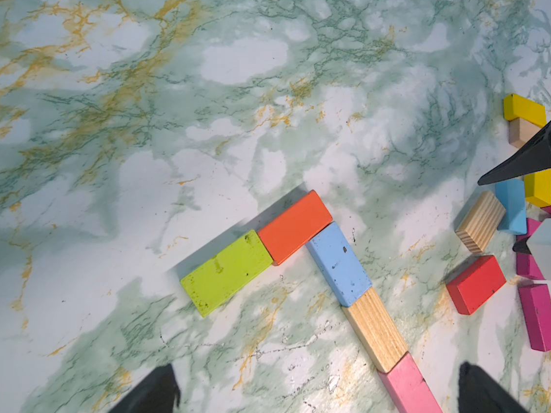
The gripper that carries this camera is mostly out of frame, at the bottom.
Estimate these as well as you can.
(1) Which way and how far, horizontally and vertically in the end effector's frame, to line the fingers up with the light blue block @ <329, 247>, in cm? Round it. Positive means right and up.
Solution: [+2, -7]
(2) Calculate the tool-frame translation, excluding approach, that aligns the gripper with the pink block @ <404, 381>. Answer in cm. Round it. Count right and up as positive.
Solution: [+8, -16]
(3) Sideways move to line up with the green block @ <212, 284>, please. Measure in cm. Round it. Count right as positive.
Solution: -7
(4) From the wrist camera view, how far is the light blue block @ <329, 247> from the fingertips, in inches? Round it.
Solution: 7
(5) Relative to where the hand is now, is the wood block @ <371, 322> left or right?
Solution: right
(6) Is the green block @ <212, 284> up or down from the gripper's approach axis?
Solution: down
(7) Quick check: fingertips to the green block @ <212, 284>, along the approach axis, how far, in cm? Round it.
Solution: 12
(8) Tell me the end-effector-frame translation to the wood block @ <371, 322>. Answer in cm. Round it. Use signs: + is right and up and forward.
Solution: [+5, -12, +14]
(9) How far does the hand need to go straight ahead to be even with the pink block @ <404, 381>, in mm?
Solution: 114
